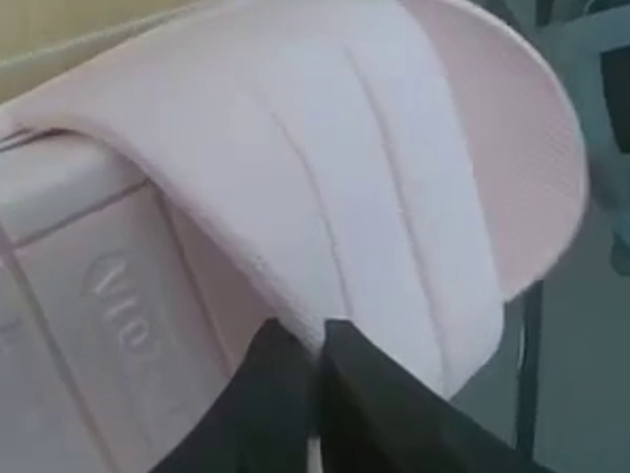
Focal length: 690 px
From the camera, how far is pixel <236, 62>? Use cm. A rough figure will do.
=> Approximately 13 cm
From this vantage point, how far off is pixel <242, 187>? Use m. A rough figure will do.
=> Approximately 0.11 m
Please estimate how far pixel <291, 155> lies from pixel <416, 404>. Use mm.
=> Approximately 58 mm
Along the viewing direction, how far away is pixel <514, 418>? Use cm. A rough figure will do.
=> Approximately 186 cm
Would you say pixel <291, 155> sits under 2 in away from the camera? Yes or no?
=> No
